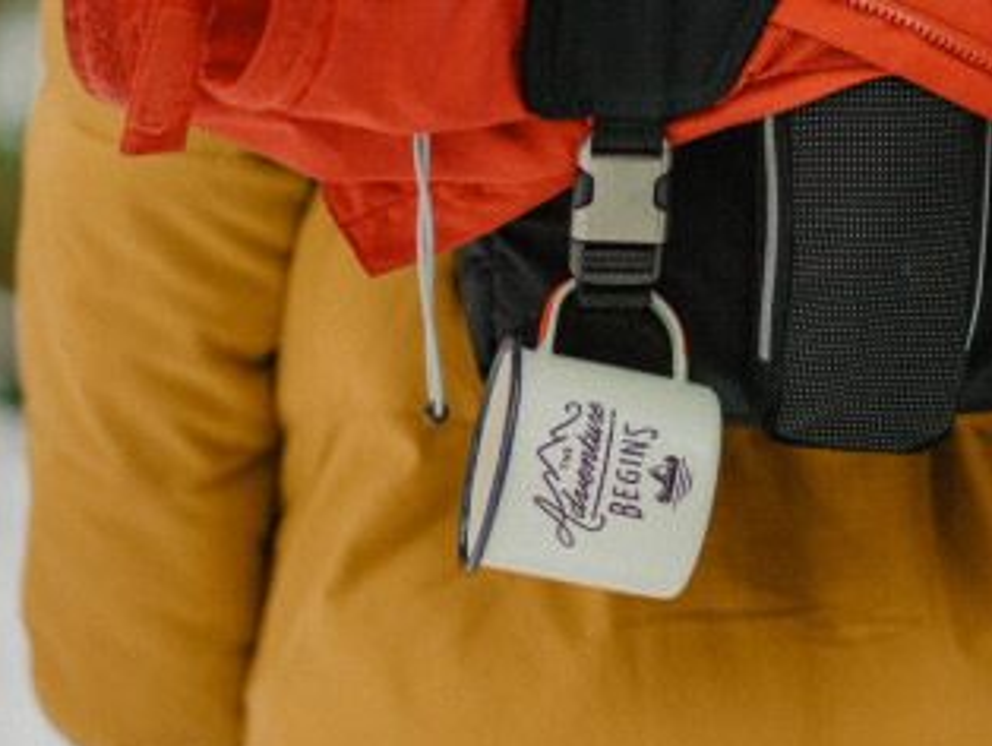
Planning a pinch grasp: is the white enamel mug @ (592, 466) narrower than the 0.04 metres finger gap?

Nope

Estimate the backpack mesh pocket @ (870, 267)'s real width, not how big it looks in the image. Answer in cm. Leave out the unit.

7.2

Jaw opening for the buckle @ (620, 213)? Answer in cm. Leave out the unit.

3.1

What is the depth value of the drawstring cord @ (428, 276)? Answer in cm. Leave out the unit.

65.4

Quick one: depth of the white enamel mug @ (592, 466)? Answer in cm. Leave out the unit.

61.4

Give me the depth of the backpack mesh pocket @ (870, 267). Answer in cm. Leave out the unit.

62.1

